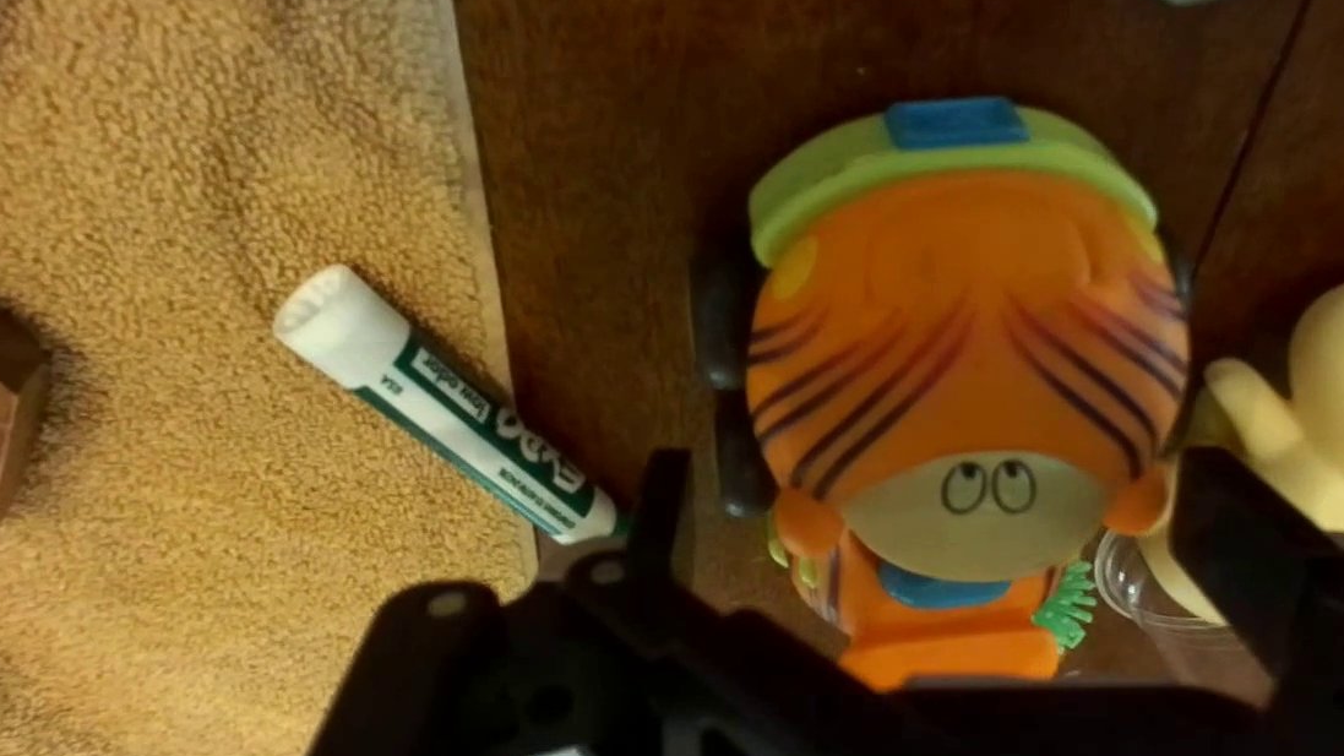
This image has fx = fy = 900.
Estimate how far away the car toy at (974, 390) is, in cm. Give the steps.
Real span ≈ 7.1 cm
Opposite edges: (748, 403), (1186, 378)
Span in the image = √((1186 - 748)² + (403 - 378)²) = 439 px
Depth = focal length · real span / span in the image = 900 · 7.1 / 439 = 14.6 cm
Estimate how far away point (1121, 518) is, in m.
0.152
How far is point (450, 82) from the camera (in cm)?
15.3
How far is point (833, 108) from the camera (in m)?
0.162
